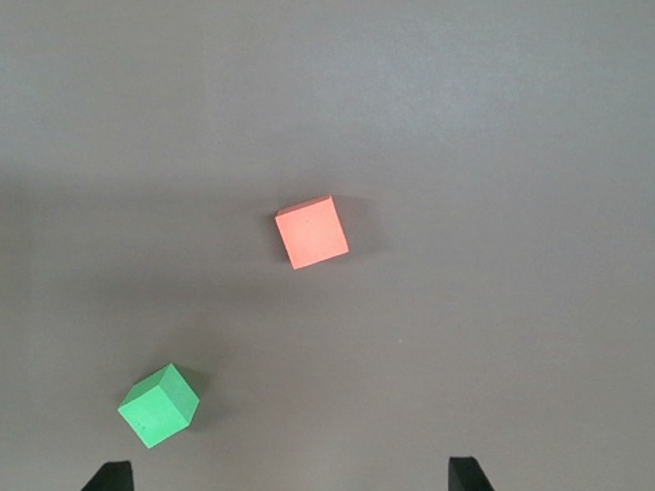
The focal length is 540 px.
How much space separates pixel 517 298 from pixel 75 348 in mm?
547

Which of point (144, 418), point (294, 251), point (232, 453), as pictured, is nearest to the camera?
point (294, 251)

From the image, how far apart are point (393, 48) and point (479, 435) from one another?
0.486 metres

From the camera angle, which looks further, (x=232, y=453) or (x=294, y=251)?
(x=232, y=453)

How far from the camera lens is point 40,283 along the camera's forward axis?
0.633 metres

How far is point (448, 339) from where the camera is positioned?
65.5 centimetres

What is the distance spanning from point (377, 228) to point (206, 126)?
0.224 meters

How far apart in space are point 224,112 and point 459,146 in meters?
0.265

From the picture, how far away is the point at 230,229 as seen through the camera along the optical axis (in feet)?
2.043

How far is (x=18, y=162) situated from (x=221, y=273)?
0.848ft

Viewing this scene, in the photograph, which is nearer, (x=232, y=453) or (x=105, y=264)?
(x=105, y=264)

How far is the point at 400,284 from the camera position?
2.096 feet

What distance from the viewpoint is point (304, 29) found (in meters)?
0.578

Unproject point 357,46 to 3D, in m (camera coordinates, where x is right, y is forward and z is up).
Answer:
(0.032, 0.583, 0.213)

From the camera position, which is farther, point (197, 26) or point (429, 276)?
point (429, 276)

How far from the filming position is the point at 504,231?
2.055 feet

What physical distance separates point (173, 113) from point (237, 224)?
140 mm

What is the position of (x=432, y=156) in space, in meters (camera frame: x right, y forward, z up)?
(0.118, 0.608, 0.100)

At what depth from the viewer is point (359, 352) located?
0.657 m

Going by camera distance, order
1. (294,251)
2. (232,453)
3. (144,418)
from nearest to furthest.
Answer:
(294,251)
(144,418)
(232,453)

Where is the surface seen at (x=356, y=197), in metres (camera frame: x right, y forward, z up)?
(0.033, 0.617, 0.054)

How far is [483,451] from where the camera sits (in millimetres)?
689

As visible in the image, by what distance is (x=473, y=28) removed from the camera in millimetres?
580
